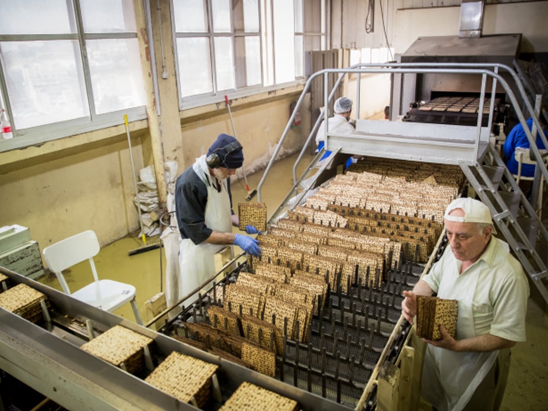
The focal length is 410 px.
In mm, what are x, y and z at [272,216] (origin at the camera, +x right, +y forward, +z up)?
(-12, 3654, -99)

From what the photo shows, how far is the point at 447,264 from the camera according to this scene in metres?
2.42

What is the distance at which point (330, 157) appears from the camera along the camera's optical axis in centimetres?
410

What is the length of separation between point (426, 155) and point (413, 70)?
736mm

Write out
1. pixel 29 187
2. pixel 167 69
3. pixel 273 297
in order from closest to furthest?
pixel 273 297 < pixel 29 187 < pixel 167 69

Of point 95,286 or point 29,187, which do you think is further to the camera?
point 29,187

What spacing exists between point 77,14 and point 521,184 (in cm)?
646

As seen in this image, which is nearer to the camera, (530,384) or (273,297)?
(273,297)

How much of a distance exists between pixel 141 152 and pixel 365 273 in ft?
15.3

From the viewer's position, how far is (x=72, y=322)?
1.83 m

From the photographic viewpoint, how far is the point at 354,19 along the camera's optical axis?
1009cm

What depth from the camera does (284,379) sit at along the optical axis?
2.01 metres

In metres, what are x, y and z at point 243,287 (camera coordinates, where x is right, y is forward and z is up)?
(-0.18, 2.39, -0.47)

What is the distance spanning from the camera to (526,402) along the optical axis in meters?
3.37

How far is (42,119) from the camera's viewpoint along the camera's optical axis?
4.87m

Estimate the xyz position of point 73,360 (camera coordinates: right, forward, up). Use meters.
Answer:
(-0.66, 1.36, -0.51)

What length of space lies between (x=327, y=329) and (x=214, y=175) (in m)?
1.53

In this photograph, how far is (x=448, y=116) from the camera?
19.1 feet

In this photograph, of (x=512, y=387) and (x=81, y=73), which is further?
(x=81, y=73)

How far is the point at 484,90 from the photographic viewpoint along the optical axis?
316 cm

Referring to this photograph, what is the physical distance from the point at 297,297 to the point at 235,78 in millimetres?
6260

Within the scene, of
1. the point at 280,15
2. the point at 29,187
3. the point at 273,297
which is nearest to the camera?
the point at 273,297

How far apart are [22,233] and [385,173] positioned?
3.48 m
